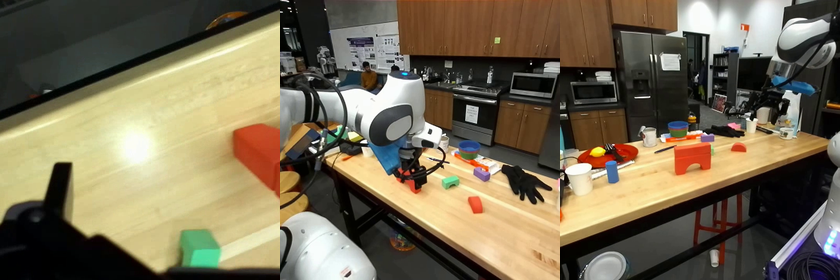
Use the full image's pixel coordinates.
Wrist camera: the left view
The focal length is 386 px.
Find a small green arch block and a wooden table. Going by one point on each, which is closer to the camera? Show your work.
Small green arch block: at (201, 252), depth ~ 45.0 cm
Wooden table: at (109, 157), depth ~ 40.8 cm
Compare the depths: 40.8 < 45.0
Closer: wooden table
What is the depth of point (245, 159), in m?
0.416
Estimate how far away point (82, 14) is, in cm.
129.2
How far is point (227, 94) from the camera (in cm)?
40.8
